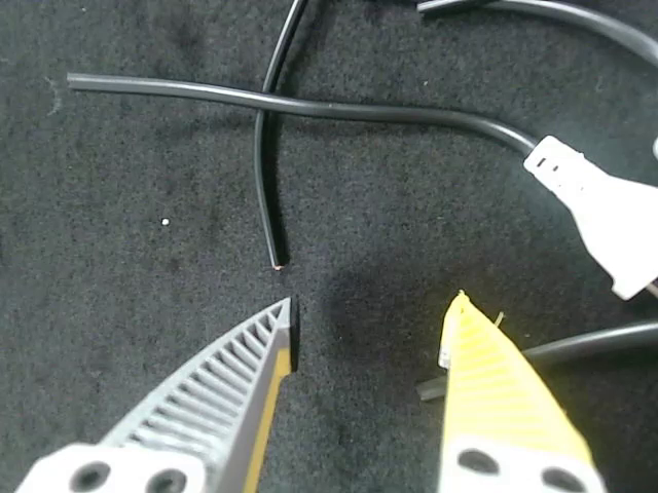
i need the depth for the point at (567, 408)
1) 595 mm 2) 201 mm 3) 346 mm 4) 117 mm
4
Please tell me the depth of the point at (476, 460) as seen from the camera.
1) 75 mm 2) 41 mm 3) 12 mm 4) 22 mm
1
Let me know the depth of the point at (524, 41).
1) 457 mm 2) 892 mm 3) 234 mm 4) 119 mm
4
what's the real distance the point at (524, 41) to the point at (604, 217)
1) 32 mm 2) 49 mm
2
